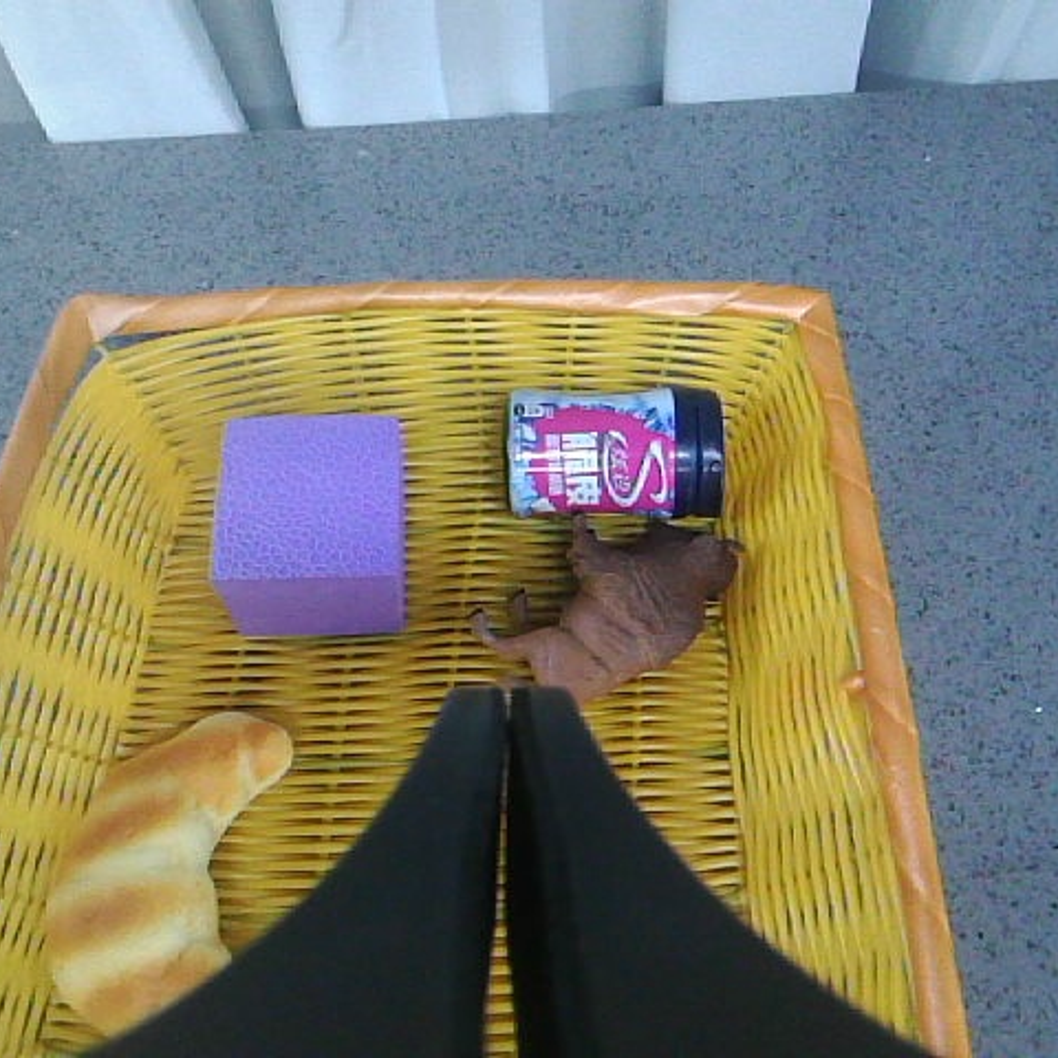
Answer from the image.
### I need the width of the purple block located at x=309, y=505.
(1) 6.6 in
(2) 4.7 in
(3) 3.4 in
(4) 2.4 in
(4)

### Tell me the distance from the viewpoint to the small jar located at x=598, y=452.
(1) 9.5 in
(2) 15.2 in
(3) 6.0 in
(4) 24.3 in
(2)

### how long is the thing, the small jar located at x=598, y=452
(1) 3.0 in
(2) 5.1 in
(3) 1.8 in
(1)

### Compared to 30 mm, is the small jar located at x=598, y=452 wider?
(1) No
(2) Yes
(2)

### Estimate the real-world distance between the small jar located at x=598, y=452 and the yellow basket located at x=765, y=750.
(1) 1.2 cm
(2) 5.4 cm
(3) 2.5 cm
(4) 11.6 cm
(4)

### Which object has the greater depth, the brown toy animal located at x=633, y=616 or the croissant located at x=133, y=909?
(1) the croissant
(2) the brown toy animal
(2)

